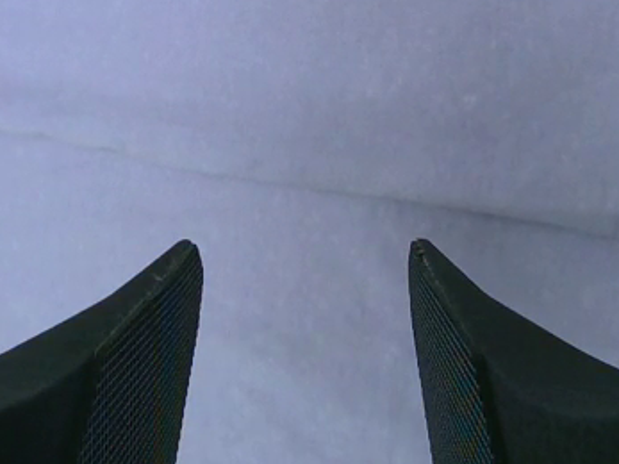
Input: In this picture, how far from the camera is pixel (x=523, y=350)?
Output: 89 mm
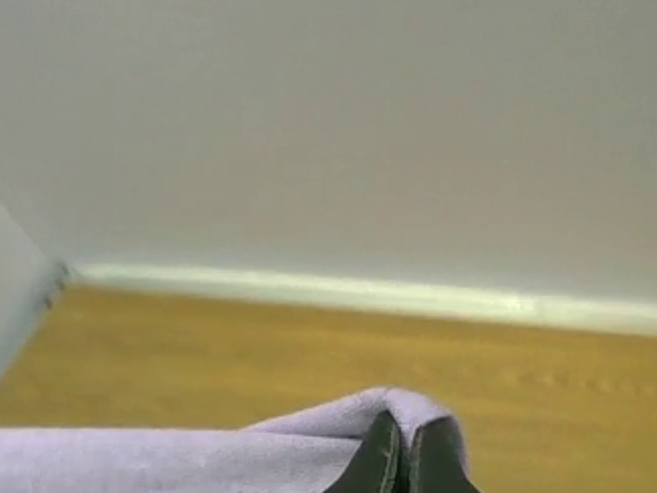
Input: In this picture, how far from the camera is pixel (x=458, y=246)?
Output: 761 mm
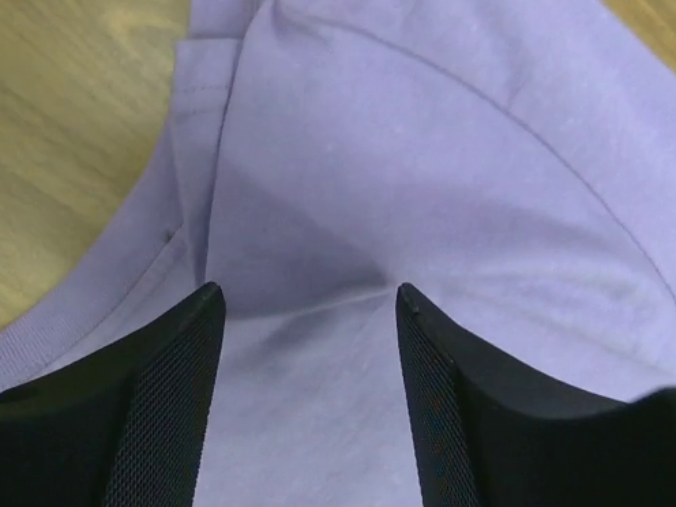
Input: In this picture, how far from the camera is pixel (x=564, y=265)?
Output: 201 mm
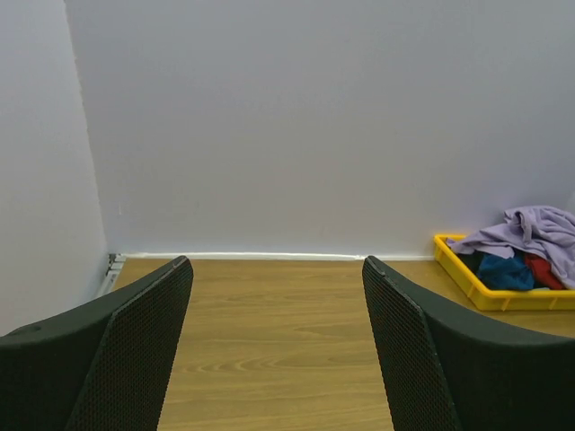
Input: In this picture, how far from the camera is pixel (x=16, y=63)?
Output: 468 mm
